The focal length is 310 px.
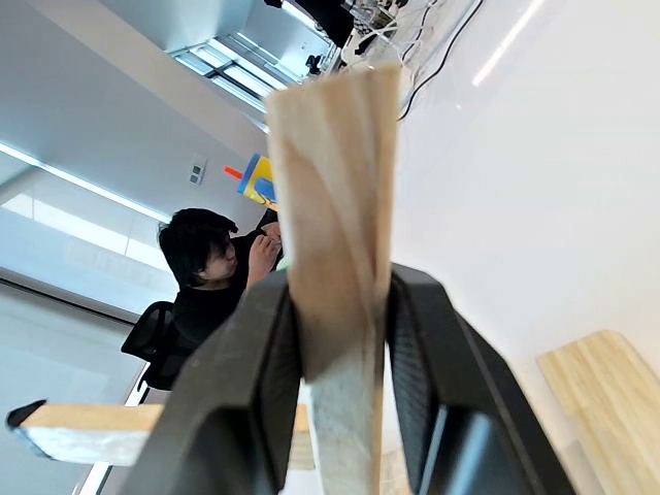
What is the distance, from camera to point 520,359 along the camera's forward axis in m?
0.19

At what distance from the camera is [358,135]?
6.2 cm

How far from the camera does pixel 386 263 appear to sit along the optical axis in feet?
0.23

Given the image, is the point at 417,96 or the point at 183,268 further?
the point at 183,268

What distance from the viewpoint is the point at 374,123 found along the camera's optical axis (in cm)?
6.1

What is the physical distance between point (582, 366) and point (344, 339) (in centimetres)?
12.8

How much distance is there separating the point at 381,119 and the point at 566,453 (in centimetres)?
18.2

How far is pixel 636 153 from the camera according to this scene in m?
0.18

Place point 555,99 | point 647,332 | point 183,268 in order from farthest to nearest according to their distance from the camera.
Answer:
point 183,268 > point 555,99 > point 647,332

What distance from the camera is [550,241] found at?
205mm

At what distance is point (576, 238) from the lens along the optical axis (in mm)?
190

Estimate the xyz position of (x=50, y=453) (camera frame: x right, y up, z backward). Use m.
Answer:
(-0.128, -0.086, -0.138)

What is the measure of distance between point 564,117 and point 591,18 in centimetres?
10.2

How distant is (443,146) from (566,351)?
306 mm

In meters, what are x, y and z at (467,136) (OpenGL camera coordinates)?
(0.149, 0.141, -0.351)

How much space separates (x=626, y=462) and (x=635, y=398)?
24mm

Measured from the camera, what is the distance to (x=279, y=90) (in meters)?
0.06

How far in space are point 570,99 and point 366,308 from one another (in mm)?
278

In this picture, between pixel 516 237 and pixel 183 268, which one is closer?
pixel 516 237

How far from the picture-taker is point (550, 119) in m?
0.25

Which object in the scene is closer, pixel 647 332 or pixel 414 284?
pixel 414 284

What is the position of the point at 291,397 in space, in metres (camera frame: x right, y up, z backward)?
(-0.010, -0.032, -0.074)

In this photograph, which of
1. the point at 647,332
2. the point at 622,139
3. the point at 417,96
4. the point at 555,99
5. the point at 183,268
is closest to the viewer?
the point at 647,332
